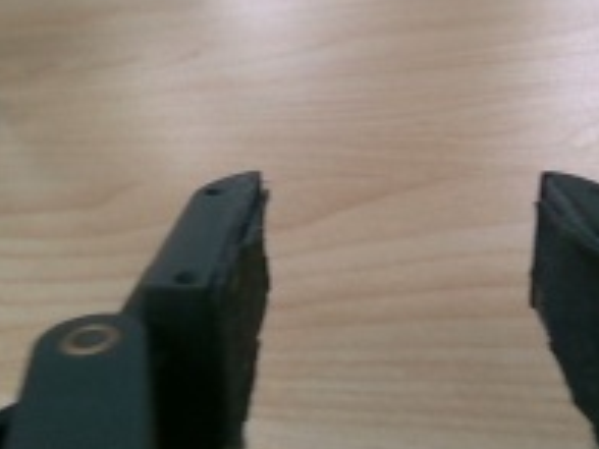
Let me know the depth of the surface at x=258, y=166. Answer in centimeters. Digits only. 22.8
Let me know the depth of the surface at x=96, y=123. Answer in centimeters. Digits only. 28.1
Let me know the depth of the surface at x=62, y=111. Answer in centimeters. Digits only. 29.9
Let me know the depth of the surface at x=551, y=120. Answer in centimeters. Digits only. 20.7
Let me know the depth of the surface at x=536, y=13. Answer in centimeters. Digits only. 26.3
